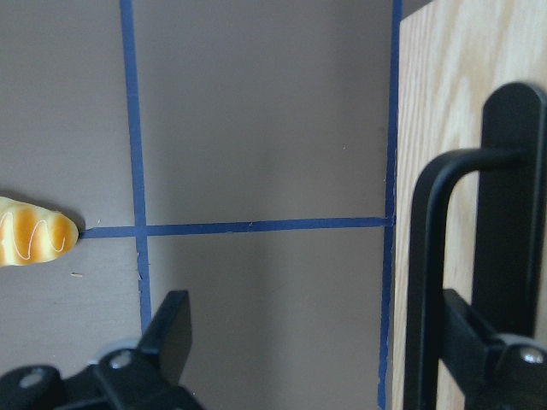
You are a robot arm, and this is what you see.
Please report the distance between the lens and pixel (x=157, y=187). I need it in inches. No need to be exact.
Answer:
14 inches
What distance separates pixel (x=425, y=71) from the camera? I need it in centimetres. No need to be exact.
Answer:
21 centimetres
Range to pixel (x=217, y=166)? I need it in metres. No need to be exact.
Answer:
0.36 metres
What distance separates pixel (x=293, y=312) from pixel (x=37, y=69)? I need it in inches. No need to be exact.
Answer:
12 inches
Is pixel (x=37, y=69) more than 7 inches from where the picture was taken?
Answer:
yes
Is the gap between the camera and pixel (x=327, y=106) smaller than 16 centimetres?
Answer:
no
